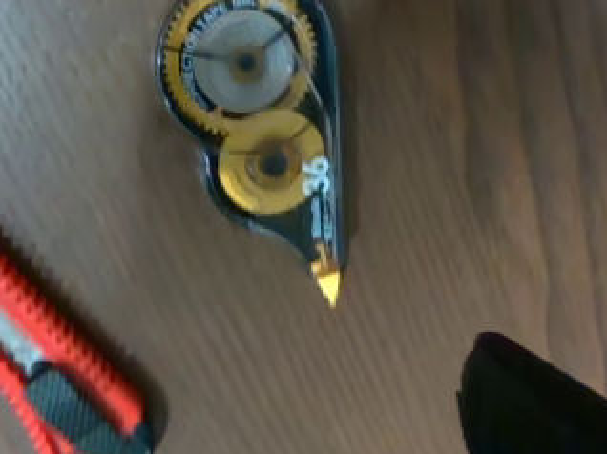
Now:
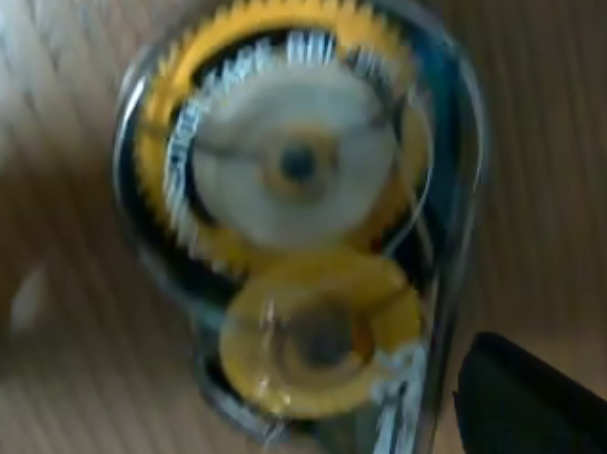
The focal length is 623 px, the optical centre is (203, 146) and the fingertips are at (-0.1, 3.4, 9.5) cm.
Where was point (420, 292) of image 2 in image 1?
[320, 129]
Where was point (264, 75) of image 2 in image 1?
[224, 18]
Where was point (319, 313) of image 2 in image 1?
[268, 145]
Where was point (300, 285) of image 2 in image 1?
[255, 130]
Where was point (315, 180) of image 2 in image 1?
[255, 69]
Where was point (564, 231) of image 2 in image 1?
[401, 100]
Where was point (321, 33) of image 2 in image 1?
out of view
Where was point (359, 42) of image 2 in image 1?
out of view
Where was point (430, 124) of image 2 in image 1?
[305, 31]
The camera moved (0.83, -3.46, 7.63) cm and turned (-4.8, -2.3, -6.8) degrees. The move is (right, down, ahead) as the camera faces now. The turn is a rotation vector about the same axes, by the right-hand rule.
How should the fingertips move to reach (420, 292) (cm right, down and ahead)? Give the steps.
In image 1: (320, 129)
Lens distortion: small
With the camera's turn undone = (320, 129) rotated by (4.8, 2.3, 6.8) degrees = (351, 92)
Shift in y = 92 - 292 = -200 px
Pixels from centre = 92 - 146 = -54 px
Depth = (focal length * move down - pixels from centre * move ahead) / shift = (623 * (-3.46) - (-54) * 7.63) / (-200) = (-2155.58 - (-412.02)) / (-200) = -1743.56 / (-200) = 8.7 cm
Right of the camera = (x - centre x) * depth / focal length = (420 - 203) * 8.7 / 623 = 3.0 cm
Down from the camera = (y - centre y) * depth / focal length = (292 - 146) * 8.7 / 623 = 2.0 cm
From the fingertips = (right, down, depth) - fingertips = (3.0, 2.0, 8.7) - (-0.1, 3.4, 9.5) = (3.1, -1.4, -0.8) cm
Would closing now pinch that exact spot? maybe
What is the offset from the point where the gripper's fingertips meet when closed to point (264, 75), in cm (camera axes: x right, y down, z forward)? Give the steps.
In image 1: (224, 18)
Lens distortion: small
With the camera's turn undone = (224, 18) rotated by (4.8, 2.3, 6.8) degrees = (268, -33)
Shift in y = -33 - 75 = -108 px
Pixels from centre = -33 - 146 = -179 px
Depth = (focal length * move down - pixels from centre * move ahead) / shift = (623 * (-3.46) - (-179) * 7.63) / (-108) = (-2155.58 - (-1365.77)) / (-108) = -789.81 / (-108) = 7.3 cm
Right of the camera = (x - centre x) * depth / focal length = (264 - 203) * 7.3 / 623 = 0.7 cm
Down from the camera = (y - centre y) * depth / focal length = (75 - 146) * 7.3 / 623 = -0.8 cm
From the fingertips = (right, down, depth) - fingertips = (0.7, -0.8, 7.3) - (-0.1, 3.4, 9.5) = (0.8, -4.2, -2.2) cm
Would closing now pinch that exact spot? no
